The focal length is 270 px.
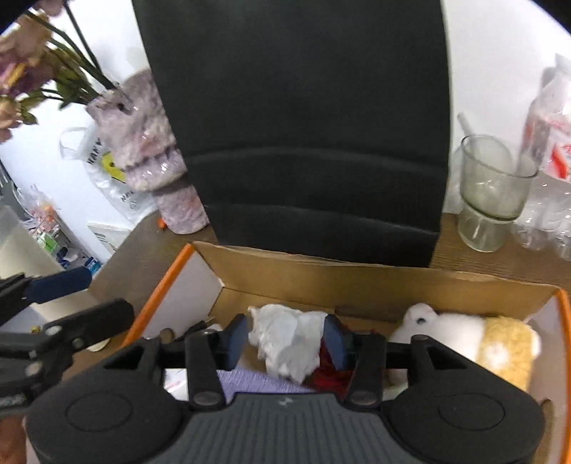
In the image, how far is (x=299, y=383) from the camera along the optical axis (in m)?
0.172

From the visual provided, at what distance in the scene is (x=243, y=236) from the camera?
0.312 metres

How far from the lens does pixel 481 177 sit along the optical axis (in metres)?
0.183

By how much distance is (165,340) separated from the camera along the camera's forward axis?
213 mm

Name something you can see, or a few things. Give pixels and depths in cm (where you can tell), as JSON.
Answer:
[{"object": "crumpled white tissue", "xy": [285, 338], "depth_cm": 18.2}, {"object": "lilac cloth", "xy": [257, 384], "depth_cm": 16.7}, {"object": "open cardboard box", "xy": [375, 281], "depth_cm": 18.7}, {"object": "glass cup", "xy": [492, 192]}, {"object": "white-and-yellow plush toy", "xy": [470, 338], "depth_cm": 13.8}]

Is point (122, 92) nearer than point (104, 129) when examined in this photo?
Yes

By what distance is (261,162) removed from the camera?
225mm

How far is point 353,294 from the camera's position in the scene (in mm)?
208

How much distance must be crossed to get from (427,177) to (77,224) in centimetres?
148.3

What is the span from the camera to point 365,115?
15.2 cm

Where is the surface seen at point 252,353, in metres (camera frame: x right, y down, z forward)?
(-0.030, 0.085, 0.226)

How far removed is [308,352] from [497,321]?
13.6 cm

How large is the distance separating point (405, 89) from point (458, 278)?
0.127 m

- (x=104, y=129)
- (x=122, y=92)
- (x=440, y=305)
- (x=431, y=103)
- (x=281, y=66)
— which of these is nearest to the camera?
(x=431, y=103)

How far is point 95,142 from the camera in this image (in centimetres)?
33.3

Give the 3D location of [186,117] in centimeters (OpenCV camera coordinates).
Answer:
(-9.4, -13.3, 21.3)

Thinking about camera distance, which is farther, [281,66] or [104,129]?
[104,129]

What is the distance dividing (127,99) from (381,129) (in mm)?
259
